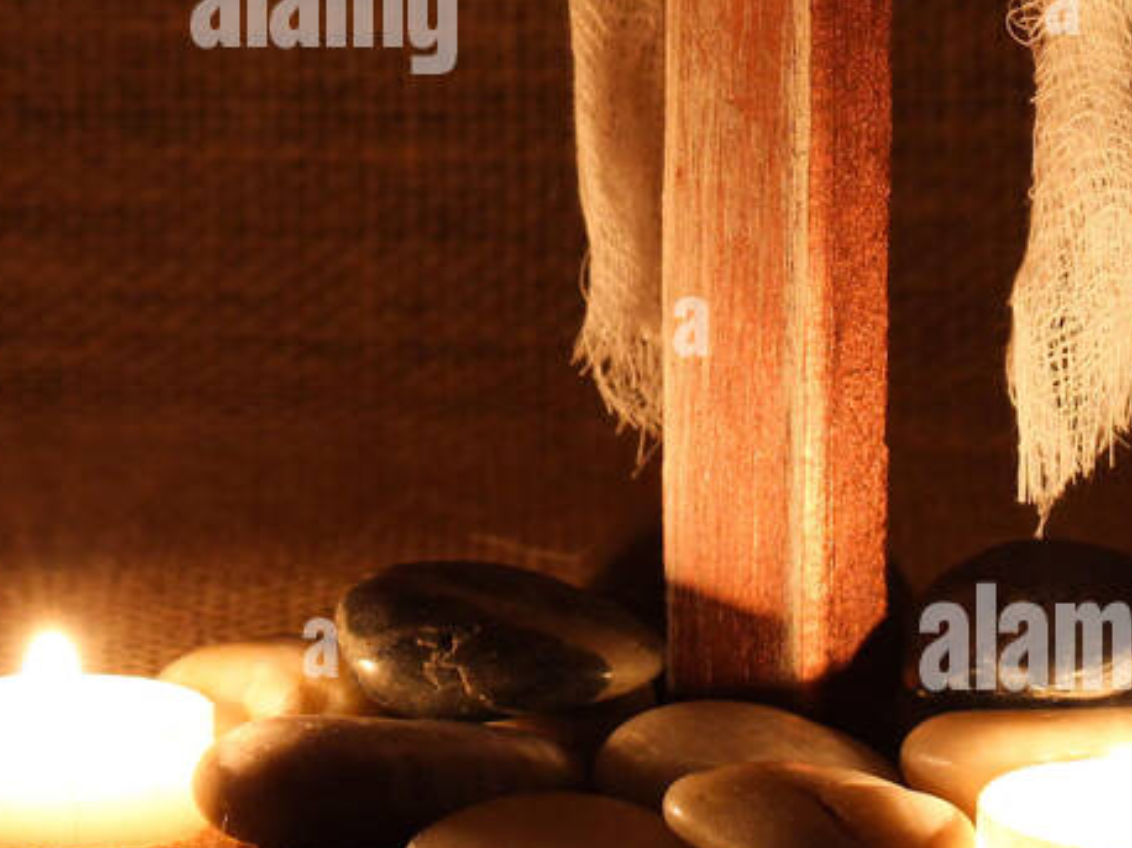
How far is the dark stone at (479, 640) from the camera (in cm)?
96.9
